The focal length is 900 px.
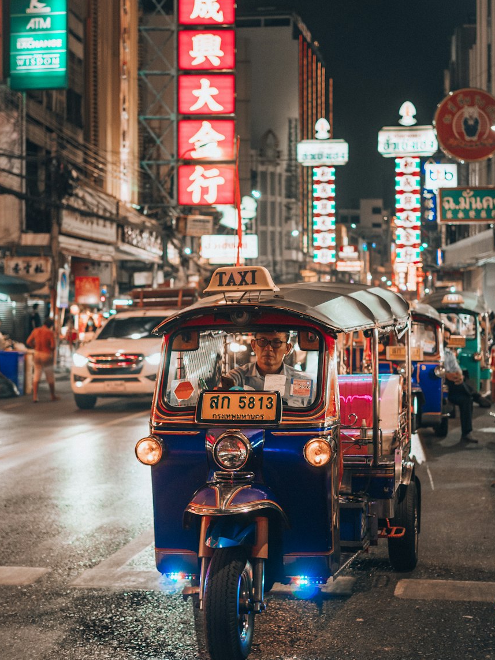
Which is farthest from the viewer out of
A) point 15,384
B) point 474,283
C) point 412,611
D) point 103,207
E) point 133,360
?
point 474,283

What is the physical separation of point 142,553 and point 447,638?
2909 millimetres

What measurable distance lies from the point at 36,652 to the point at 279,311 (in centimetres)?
240

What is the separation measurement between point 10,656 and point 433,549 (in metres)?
3.70

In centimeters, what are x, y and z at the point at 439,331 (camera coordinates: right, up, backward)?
(310, -2, -1453)

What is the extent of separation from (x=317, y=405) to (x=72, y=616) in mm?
2094

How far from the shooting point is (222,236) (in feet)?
157

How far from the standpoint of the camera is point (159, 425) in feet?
18.1

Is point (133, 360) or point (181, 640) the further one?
point (133, 360)

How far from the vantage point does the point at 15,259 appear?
90.2 ft

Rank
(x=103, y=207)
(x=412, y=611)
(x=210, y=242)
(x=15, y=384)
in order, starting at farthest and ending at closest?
(x=210, y=242), (x=103, y=207), (x=15, y=384), (x=412, y=611)

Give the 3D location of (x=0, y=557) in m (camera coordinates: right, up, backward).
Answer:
(-2.00, -1.84, -7.26)

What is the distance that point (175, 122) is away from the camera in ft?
119

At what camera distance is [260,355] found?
19.9 feet

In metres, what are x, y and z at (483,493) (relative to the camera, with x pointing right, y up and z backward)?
(2.57, -1.78, -9.80)

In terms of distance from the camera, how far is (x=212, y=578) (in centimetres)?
471

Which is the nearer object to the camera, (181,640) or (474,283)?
(181,640)

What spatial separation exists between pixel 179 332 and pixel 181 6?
31696mm

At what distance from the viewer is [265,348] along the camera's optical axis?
601cm

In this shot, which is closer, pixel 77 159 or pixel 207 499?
pixel 207 499

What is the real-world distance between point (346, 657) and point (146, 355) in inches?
534

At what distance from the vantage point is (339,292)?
637cm

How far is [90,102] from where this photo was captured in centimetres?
4021
